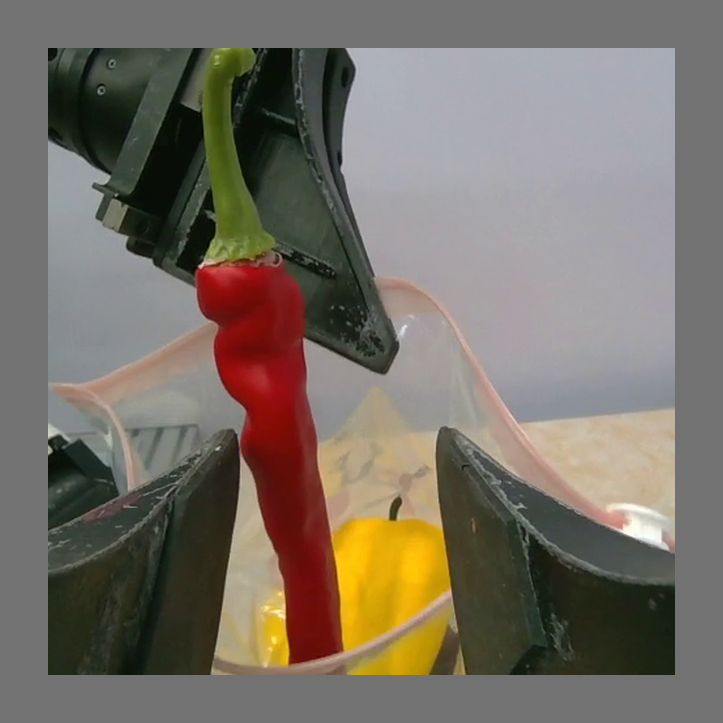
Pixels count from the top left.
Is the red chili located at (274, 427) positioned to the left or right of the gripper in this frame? Left
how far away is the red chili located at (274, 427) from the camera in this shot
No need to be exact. Roughly 133 mm
